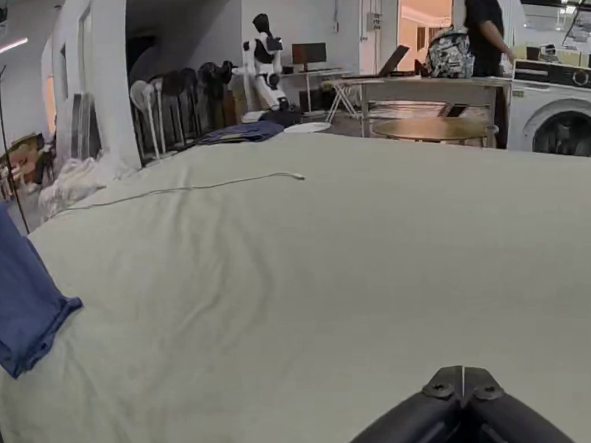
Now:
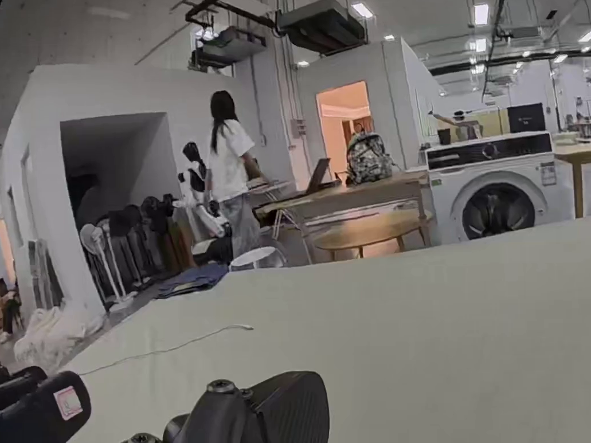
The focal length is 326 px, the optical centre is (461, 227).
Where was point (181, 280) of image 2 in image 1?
[230, 131]
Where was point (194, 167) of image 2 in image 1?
[261, 38]
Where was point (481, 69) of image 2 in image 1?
[572, 10]
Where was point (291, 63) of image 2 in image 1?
out of view
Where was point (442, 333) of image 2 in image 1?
[518, 222]
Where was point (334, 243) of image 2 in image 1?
[394, 131]
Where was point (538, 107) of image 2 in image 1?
out of view
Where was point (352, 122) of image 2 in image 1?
[428, 30]
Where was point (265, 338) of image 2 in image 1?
[316, 189]
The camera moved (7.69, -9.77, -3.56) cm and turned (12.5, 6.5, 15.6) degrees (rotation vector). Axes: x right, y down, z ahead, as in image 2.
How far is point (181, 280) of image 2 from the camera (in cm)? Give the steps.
Same point in image 1: (230, 131)
Lens distortion: too large to triangulate
Estimated depth ≈ 93.0 cm
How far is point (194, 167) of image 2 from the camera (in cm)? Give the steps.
Same point in image 1: (261, 38)
Lens distortion: too large to triangulate
Estimated depth ≈ 295.3 cm
